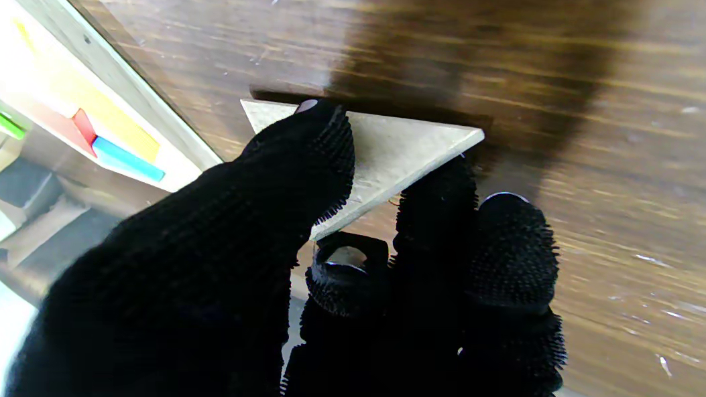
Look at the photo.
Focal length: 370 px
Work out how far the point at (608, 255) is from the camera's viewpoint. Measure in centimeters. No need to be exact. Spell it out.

Twelve centimetres

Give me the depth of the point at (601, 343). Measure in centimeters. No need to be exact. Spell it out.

Twenty centimetres

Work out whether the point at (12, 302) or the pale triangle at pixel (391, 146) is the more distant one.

The point at (12, 302)

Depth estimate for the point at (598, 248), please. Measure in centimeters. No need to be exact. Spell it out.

Eleven centimetres

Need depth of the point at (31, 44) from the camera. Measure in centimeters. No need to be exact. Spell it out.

Twelve centimetres

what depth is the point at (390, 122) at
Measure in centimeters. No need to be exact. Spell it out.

Ten centimetres

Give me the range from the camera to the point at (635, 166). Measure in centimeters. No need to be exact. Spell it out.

Eight centimetres

